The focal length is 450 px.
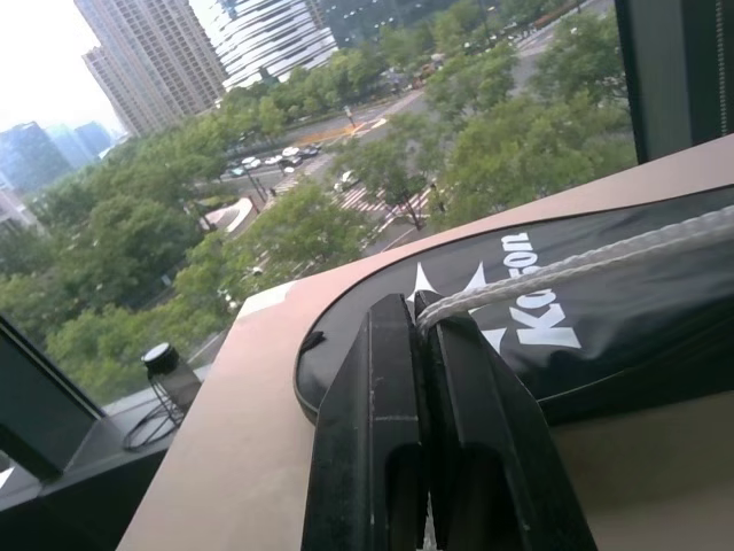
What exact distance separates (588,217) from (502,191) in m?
0.669

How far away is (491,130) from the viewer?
3.003 ft

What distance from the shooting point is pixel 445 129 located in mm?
909

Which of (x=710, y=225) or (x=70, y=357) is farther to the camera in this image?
(x=70, y=357)

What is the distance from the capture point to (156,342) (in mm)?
1040

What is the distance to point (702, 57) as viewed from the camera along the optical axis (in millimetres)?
661

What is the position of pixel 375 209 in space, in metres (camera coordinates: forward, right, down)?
(0.970, 0.019, -0.144)

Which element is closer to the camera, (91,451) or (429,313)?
(429,313)

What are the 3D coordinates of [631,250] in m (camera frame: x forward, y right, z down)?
(0.069, 0.041, -0.004)

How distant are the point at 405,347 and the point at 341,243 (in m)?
0.927

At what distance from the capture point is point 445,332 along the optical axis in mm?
75

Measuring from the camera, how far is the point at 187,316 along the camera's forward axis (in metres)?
1.024

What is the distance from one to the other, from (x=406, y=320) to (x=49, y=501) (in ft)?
3.502

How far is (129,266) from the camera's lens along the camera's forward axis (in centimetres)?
97.0

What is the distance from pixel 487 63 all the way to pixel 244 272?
0.654 m

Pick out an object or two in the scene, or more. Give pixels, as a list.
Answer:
- white cord [596, 254]

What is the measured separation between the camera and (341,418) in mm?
65

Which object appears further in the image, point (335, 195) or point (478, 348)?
point (335, 195)
